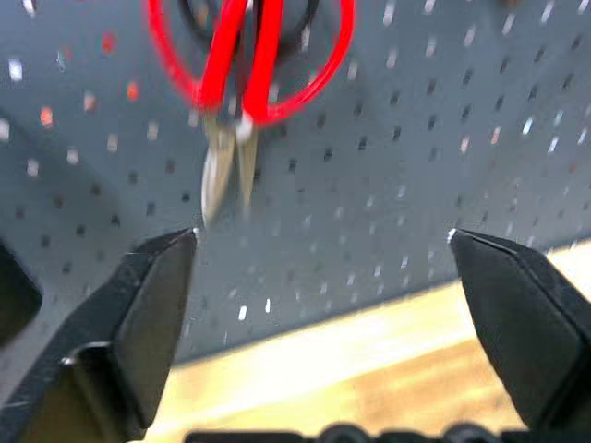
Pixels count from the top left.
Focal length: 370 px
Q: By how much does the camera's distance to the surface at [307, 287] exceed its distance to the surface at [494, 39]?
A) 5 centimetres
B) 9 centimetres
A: B
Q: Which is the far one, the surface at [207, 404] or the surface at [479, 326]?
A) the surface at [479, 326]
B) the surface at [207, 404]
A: B
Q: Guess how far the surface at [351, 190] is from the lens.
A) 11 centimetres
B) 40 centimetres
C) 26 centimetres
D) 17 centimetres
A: C
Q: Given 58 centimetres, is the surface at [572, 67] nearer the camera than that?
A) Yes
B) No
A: A
